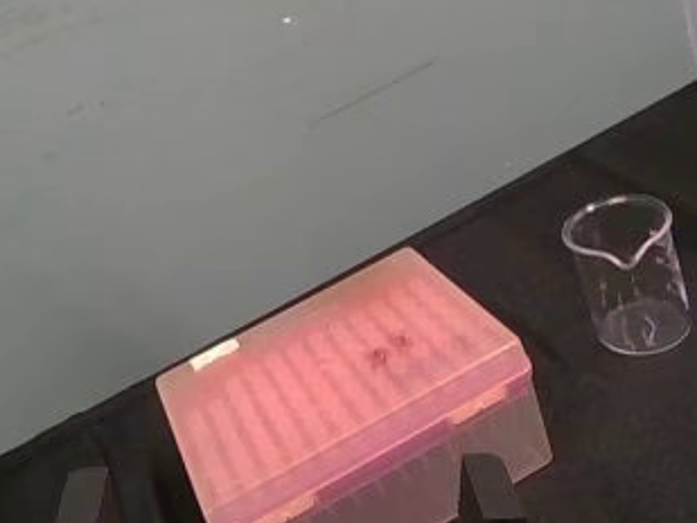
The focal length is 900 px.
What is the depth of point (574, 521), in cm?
28.6
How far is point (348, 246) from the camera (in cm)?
74.3
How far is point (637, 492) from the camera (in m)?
0.286
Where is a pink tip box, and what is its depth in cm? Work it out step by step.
Position in the image: (325, 424)
Edges: (201, 507), (513, 334)
Size in the image = √((513 − 201)² + (507 − 334)²) = 357 px
True size ≈ 11.6 cm
Depth = focal length × true size ÷ size in the image = 900 × 11.6 ÷ 357 = 29.2 cm
